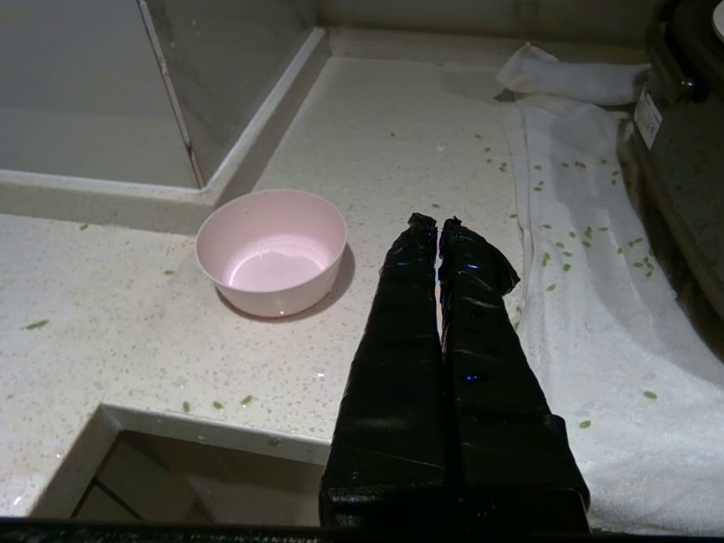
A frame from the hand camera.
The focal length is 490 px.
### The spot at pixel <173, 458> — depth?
39.5 centimeters

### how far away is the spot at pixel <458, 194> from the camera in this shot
50.4 centimeters

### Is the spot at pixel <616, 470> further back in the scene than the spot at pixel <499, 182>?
No

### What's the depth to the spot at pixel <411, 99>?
64.2 centimeters

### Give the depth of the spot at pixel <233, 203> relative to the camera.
41.9 centimeters

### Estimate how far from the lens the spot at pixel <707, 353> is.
35.7 centimeters

